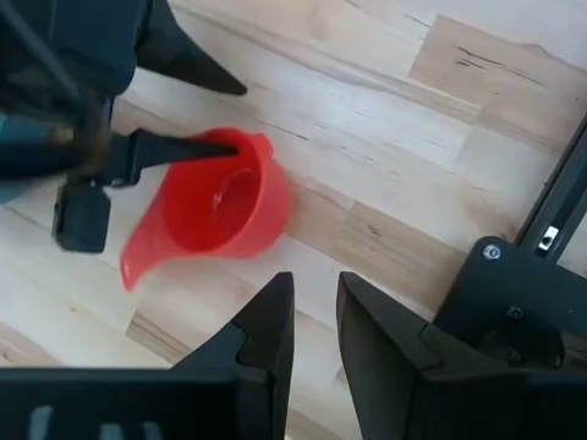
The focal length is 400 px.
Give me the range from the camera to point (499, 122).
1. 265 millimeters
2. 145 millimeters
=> 1
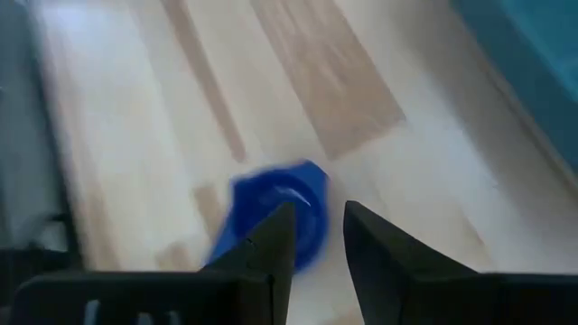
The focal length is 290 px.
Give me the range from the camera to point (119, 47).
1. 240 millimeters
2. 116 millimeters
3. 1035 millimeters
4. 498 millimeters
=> 1
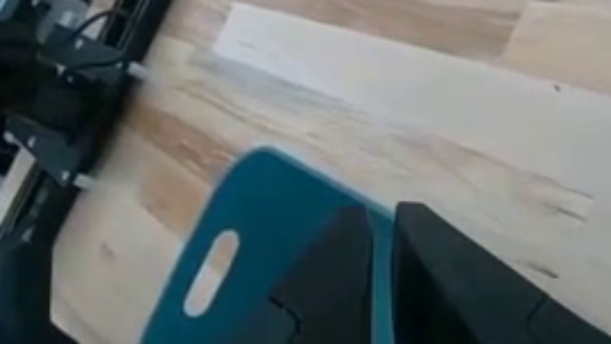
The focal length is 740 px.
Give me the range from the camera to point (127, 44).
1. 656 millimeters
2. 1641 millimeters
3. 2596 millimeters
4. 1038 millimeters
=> 1
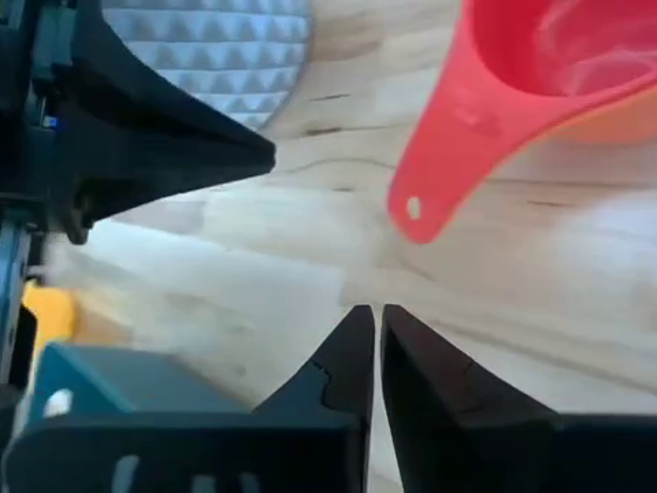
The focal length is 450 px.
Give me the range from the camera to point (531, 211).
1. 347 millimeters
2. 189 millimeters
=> 2
